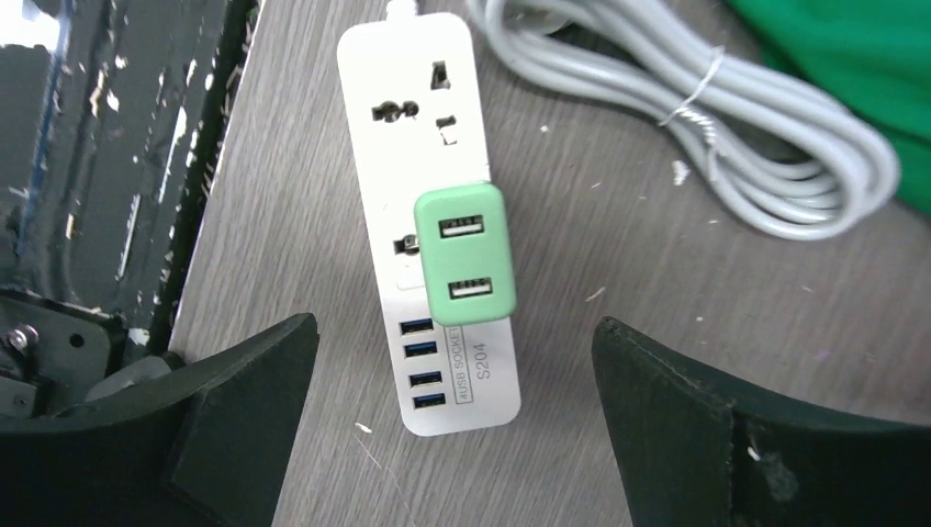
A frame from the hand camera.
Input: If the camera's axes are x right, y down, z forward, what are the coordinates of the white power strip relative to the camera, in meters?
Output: -0.019, -0.075, 0.168
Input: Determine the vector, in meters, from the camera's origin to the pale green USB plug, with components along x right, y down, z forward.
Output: 0.000, -0.014, 0.133
